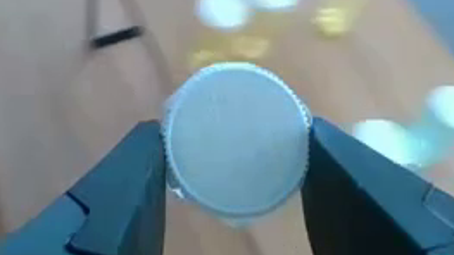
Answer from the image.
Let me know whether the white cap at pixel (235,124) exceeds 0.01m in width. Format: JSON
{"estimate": true}
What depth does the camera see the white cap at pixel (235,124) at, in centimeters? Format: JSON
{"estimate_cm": 9.8}
